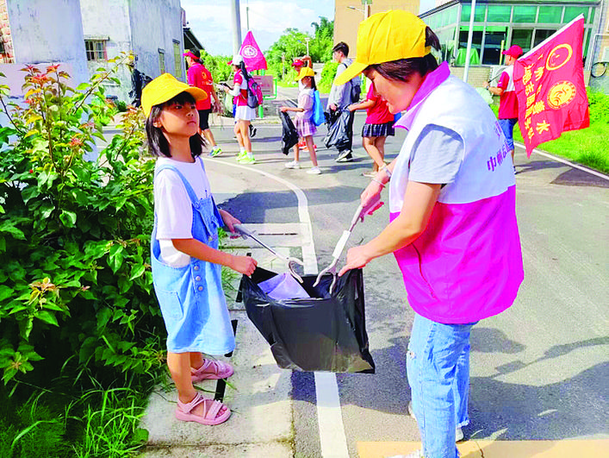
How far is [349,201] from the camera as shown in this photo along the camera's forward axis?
267 inches

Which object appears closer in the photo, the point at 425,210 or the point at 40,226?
the point at 425,210

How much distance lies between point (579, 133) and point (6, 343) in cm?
1294

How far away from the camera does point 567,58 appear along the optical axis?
6.76 m

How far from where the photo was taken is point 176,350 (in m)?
2.40

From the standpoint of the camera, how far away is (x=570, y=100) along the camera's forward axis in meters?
6.70

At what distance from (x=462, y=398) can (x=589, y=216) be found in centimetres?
464

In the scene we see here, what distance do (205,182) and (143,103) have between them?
452 mm

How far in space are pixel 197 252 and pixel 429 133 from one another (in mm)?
1078

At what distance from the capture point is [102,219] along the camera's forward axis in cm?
281

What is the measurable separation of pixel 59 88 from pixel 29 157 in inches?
15.9

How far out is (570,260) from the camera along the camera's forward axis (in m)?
4.78

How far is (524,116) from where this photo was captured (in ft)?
23.6

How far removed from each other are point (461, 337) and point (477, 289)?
0.80ft

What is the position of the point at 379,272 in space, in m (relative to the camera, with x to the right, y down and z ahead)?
(0.68, 0.39, 4.61)

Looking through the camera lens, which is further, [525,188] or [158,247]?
[525,188]

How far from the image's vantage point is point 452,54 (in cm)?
2695

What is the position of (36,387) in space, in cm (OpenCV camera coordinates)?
(-139, 82, 264)

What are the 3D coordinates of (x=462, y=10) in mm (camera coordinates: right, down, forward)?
(8241, -11393, 26625)

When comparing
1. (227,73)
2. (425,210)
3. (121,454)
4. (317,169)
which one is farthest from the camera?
(227,73)

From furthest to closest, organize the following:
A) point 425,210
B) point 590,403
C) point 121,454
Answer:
point 590,403 → point 121,454 → point 425,210

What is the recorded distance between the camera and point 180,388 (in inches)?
100
